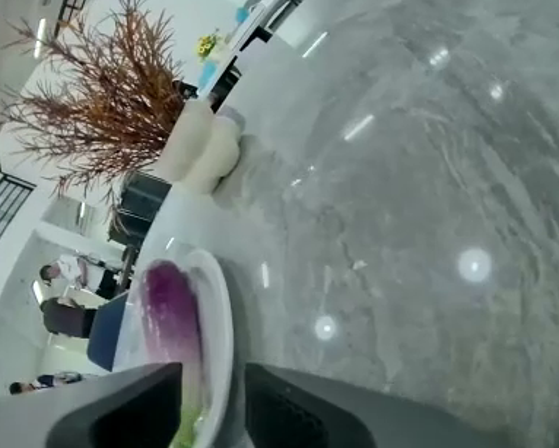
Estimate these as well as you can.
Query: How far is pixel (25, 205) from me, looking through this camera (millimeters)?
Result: Maybe 2409 millimeters.
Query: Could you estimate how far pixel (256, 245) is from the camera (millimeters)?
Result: About 163 millimeters from the camera.
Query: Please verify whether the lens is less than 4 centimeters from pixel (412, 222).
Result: no
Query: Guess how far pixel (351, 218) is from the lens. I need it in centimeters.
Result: Roughly 11.4 centimeters from the viewpoint.
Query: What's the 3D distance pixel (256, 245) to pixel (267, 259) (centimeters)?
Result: Somewhere around 1.9 centimeters.
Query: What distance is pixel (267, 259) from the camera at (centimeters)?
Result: Pixel (267, 259) sits about 14.7 centimeters away.
